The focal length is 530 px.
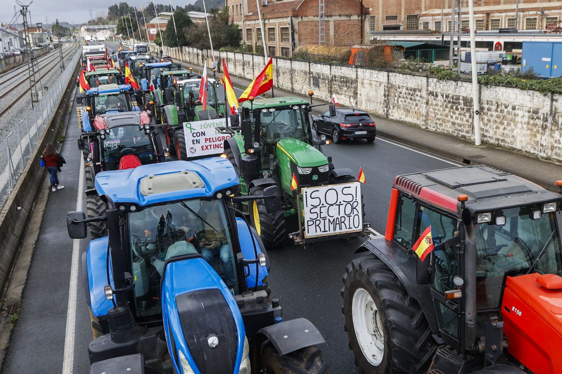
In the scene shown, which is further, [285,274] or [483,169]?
[285,274]

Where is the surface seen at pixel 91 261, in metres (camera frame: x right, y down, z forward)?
(-2.32, 0.91, 6.48)

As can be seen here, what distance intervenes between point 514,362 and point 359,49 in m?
34.5

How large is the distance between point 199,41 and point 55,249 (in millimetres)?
59112

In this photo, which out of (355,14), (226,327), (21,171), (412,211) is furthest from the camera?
(355,14)

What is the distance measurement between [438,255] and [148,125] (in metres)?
9.56

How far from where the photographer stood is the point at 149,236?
5.39 m

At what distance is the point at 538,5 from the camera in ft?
194

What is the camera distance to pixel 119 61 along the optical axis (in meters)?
51.5

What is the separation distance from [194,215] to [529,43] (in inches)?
1376

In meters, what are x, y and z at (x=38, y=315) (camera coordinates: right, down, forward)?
(-3.85, 2.05, 8.42)

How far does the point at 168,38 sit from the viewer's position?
7669cm

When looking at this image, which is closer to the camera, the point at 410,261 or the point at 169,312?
the point at 169,312

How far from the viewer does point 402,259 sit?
584 centimetres

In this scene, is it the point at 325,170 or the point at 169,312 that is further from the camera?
the point at 325,170

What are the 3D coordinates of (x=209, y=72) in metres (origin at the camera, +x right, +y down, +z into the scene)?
(-7.40, -11.96, 55.09)

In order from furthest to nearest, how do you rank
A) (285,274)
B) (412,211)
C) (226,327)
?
1. (285,274)
2. (412,211)
3. (226,327)

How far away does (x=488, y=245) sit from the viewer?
487 centimetres

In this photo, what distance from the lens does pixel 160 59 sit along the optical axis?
139 ft

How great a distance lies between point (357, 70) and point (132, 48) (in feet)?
192

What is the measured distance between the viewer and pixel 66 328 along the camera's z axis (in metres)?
8.00

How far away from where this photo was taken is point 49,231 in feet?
40.5

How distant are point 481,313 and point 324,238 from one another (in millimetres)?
5091
